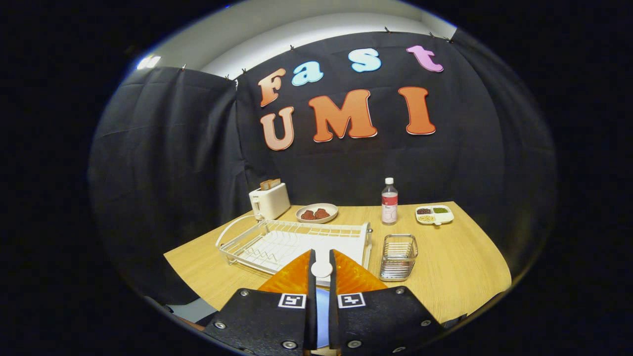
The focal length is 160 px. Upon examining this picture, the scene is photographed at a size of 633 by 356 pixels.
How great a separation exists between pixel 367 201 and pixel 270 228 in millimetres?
522

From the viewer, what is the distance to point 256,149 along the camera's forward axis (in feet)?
3.432

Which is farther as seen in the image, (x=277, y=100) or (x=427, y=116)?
(x=277, y=100)

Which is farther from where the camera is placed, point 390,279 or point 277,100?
point 277,100

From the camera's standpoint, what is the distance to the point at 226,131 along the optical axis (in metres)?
0.995

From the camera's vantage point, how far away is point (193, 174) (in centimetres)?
80.0

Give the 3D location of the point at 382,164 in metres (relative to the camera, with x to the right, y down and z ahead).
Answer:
(0.307, -0.113, 0.768)

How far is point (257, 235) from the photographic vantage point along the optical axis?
1.805ft

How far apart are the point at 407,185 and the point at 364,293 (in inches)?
31.35

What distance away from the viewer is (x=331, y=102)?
77.7 centimetres

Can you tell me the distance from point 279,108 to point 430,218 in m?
1.059

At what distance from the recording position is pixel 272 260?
1.325ft

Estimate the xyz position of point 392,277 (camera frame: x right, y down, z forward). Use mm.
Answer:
(148, 221, 260)

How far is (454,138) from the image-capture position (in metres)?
0.571

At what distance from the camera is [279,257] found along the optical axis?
41.7 cm

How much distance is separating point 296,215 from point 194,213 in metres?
0.722
